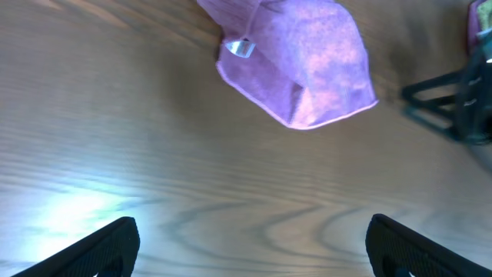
<question>How much must you move, and which ways, to put your fingers on the cloth located at x=303, y=77?
1: right: 6.8 cm; up: 0.6 cm; forward: 23.6 cm
2: left: 6.8 cm; up: 0.6 cm; forward: 23.6 cm</question>
<answer>1</answer>
